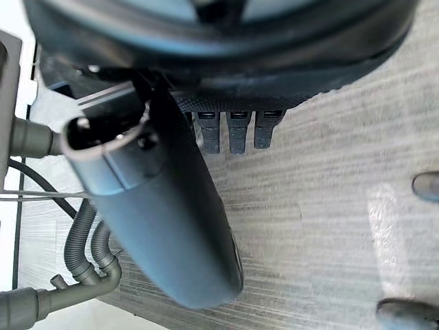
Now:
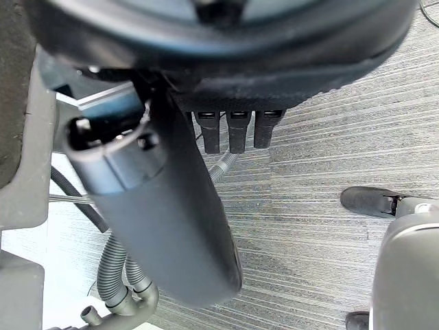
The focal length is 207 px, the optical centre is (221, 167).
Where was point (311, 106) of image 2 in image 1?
hidden
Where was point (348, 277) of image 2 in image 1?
[291, 256]
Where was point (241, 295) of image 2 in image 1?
hidden
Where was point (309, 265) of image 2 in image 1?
[261, 248]
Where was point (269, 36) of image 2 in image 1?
on the gripper
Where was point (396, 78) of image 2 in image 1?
hidden
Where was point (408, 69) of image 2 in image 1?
hidden
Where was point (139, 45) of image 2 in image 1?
on the gripper
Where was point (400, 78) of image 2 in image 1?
hidden
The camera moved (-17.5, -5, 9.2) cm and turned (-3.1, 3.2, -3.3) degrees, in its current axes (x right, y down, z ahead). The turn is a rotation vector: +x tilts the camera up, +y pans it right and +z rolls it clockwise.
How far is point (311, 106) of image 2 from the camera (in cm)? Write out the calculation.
In image 1: hidden, so can't triangulate
Depth by eye ≈ 61.0 cm
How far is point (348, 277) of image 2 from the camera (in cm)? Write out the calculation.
In image 1: (291, 256)
Lens distortion: small
Corrected for the turn = (291, 256) rotated by (3.1, -3.2, 3.3) degrees = (272, 245)
Parallax in x = 272 − 348 = -76 px
Pixels from centre = 272 − 221 = 51 px
Depth = (focal length × move right − pixels from centre × move ahead) ÷ parallax = (207 × (-17.5) − 51 × 9.2) ÷ (-76) = (-3622.5 − 469.2) ÷ (-76) = -4091.7 ÷ (-76) = 53.8 cm
